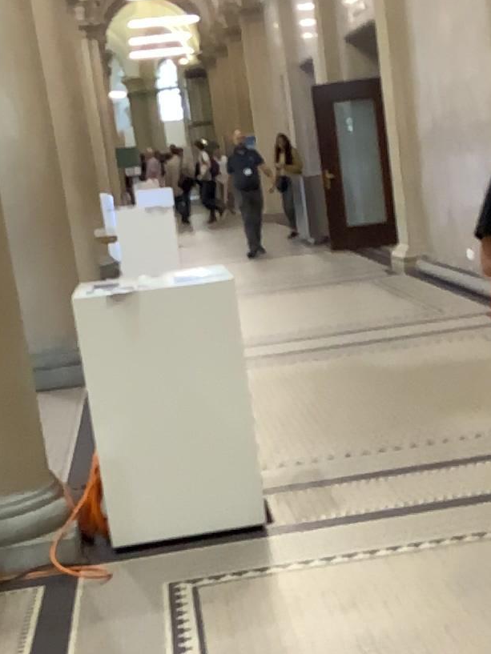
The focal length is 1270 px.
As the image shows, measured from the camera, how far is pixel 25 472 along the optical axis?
195 inches

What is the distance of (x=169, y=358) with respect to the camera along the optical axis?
15.6ft

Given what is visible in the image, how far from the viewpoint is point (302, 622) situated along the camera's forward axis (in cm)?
393

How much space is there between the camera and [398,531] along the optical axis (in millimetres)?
4659

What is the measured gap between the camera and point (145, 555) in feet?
15.8

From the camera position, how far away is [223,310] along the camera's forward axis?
15.8 ft

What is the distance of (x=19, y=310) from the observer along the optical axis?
4.95 m
